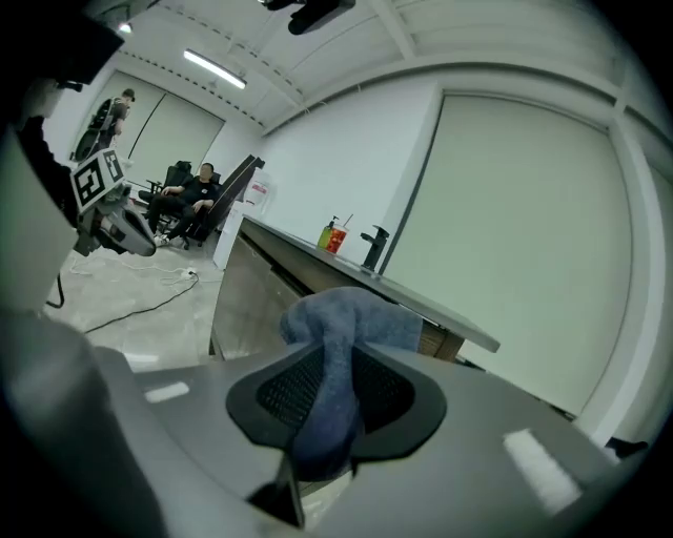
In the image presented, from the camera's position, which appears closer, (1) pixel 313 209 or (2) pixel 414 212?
(2) pixel 414 212

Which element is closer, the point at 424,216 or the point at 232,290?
the point at 232,290

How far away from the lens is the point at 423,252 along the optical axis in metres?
0.868

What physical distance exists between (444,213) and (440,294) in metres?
0.480

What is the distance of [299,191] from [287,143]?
1275 millimetres

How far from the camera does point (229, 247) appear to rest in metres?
1.561

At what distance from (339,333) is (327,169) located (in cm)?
139.4

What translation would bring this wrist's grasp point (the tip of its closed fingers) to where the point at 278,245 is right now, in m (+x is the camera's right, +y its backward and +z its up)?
(-0.150, -0.264, 0.107)

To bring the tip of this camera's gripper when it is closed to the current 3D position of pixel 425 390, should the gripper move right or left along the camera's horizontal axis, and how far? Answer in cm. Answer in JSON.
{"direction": "right", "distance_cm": 4.2}

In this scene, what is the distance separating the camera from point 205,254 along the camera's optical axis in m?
1.659

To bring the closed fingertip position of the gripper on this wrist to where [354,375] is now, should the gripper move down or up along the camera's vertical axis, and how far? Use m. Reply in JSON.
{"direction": "down", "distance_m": 0.023}

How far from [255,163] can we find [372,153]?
87.71 inches

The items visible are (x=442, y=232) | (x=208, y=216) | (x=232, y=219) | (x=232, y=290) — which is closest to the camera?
(x=232, y=290)

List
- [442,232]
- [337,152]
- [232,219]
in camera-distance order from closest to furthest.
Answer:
[442,232] < [337,152] < [232,219]

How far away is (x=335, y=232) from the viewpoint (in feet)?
2.442

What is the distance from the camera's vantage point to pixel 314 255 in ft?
0.883

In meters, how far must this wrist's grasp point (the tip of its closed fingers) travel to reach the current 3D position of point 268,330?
0.293

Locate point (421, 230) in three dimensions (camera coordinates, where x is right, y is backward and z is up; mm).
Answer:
(489, -899, 227)

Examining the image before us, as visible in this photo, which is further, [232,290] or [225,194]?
[225,194]

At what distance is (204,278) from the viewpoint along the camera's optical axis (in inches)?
47.37

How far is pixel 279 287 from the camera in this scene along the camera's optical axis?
0.337m

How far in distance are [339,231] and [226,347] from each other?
0.695 meters

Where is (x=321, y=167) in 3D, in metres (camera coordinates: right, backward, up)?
(-0.182, -1.250, 0.884)

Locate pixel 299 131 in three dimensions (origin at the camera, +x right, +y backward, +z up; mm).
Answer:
(-597, -1762, 1898)

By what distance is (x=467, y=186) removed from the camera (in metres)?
0.741

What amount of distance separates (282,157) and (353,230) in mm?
1831

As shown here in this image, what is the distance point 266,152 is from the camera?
92.54 inches
